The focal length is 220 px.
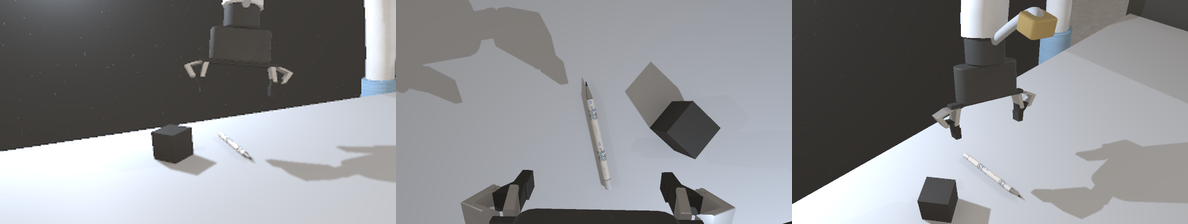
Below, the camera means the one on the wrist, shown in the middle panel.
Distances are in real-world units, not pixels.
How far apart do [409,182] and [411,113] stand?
7.9 centimetres

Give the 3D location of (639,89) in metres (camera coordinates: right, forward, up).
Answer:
(0.059, 0.281, 0.028)

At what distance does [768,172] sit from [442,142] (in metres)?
0.43

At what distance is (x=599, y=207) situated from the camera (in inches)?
10.99

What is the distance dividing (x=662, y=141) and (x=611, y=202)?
10.3cm

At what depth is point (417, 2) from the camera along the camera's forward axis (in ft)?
0.79

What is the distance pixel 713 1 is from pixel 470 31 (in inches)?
12.10

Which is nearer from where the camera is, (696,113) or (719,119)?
(696,113)

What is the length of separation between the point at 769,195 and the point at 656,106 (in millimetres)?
217

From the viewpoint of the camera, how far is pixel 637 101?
0.28m

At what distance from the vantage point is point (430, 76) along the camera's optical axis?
0.24 meters

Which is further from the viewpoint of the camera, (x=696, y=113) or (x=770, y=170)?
(x=770, y=170)

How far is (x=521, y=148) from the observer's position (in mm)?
262

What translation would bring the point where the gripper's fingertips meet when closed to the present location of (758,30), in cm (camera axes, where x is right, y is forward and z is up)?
(22.5, 11.5, 17.1)

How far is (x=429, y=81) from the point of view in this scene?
0.802 ft

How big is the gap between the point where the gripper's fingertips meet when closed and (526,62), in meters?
0.16

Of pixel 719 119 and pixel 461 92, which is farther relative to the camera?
pixel 719 119

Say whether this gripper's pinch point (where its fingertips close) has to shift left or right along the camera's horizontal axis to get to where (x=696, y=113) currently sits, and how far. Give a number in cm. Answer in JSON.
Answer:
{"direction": "right", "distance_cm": 11.1}

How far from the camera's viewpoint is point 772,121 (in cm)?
31.2

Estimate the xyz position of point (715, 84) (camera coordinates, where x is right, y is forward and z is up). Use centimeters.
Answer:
(16.4, 29.7, 3.8)

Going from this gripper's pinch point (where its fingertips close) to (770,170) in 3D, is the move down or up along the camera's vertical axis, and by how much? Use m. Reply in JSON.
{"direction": "down", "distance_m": 0.026}

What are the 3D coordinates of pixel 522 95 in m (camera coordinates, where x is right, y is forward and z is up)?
(-0.085, 0.260, 0.019)

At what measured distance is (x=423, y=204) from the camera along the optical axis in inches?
9.78

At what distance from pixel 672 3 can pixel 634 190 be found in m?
0.25

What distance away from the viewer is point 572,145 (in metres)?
0.27
